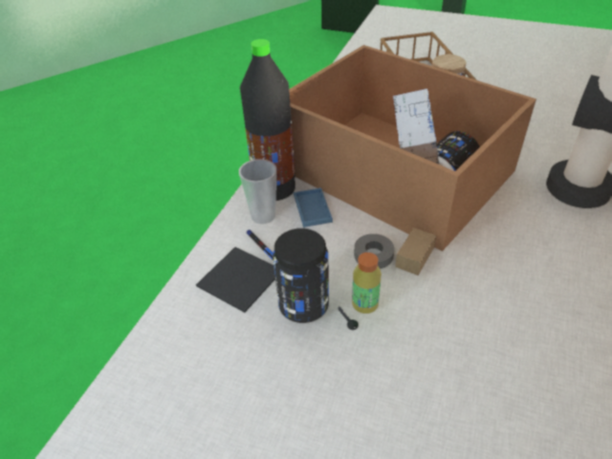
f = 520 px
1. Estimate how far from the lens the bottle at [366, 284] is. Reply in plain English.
Around 798 mm.
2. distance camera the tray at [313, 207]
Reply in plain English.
About 1036 mm from the camera.
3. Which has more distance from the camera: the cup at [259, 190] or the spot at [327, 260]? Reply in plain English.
The more distant is the cup at [259, 190].
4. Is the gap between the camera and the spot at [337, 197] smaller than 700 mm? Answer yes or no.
no
